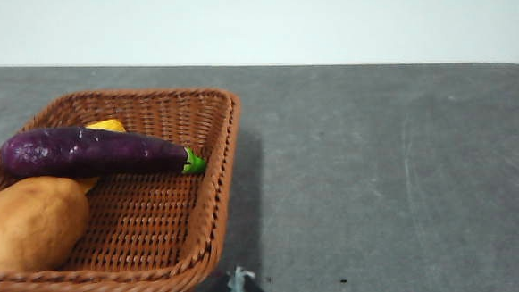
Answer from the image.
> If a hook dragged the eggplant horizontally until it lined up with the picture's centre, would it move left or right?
Right.
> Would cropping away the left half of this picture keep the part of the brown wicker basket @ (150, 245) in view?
No.
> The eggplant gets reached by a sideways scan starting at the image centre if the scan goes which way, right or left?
Left.
